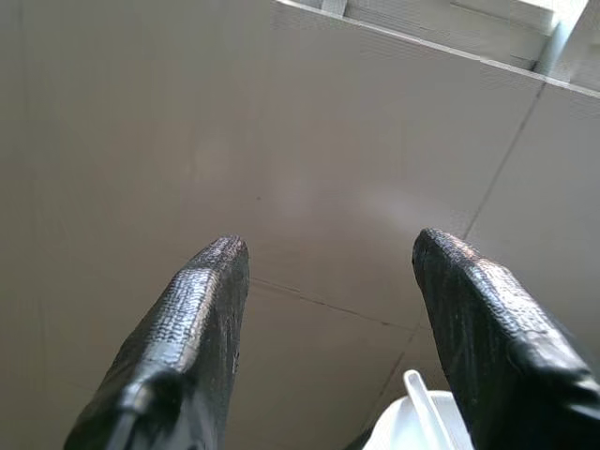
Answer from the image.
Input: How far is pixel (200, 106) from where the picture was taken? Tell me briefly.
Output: Pixel (200, 106) has a depth from the camera of 30 cm.
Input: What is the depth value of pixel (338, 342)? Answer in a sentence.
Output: Seen from the camera, pixel (338, 342) lies at a depth of 38 cm.
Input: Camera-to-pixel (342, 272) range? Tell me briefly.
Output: The scene depth at pixel (342, 272) is 35 cm.
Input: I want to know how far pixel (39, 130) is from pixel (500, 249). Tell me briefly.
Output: The distance from pixel (39, 130) to pixel (500, 249) is 41 cm.
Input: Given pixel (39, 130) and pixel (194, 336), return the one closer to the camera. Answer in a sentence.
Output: Looking at pixel (39, 130) and pixel (194, 336), the camera sits closer to pixel (194, 336).
